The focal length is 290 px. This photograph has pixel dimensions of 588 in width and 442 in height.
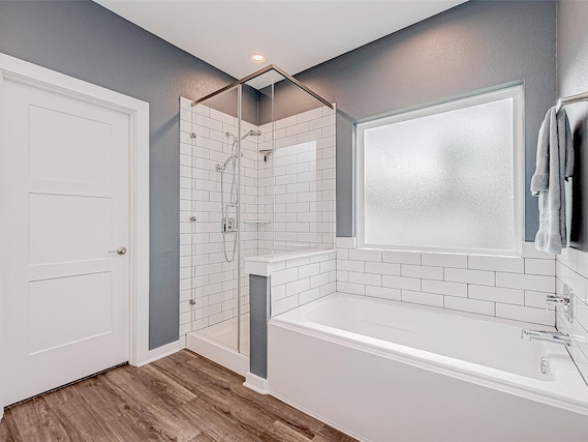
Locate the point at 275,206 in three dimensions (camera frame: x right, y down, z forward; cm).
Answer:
(-16, -12, 250)

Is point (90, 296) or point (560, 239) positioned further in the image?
point (90, 296)

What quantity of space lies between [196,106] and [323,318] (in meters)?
2.28

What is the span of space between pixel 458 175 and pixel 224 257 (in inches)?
81.5

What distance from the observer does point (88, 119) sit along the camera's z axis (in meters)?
2.16

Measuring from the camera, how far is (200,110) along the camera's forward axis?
2776 mm

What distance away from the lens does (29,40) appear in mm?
1814

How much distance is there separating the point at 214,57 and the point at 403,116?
6.13 ft

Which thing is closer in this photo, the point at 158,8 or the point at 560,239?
the point at 560,239

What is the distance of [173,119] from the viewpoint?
2639mm

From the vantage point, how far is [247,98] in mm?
2510

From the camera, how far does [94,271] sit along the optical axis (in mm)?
2197

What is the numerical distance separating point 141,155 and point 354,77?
202 centimetres

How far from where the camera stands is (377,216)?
8.76 ft

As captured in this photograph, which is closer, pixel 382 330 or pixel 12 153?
pixel 12 153

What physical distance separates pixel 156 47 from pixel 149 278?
6.56 feet

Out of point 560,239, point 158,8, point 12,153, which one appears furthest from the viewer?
point 158,8

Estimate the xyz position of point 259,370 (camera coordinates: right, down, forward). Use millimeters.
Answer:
(-244, 1067, 2072)

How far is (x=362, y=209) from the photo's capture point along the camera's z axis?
2.73m

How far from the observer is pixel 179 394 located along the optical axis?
1.97 meters

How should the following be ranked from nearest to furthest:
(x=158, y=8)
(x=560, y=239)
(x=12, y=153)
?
(x=560, y=239)
(x=12, y=153)
(x=158, y=8)

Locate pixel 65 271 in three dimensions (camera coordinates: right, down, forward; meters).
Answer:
(-1.63, 0.36, 2.05)

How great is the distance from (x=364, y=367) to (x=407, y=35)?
8.30ft
